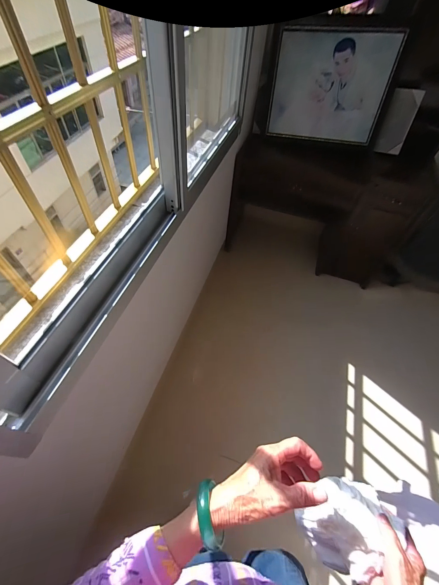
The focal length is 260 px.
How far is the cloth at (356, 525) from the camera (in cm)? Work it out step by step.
Opposite edges: (296, 510), (368, 582)
Actual span: about 16.0 cm
Span in pixels = sqrt((368 - 296)^2 + (582 - 510)^2) = 102 px
Depth = focal length * actual span / span in pixels = 260 * 16.0 / 102 = 40.8 cm
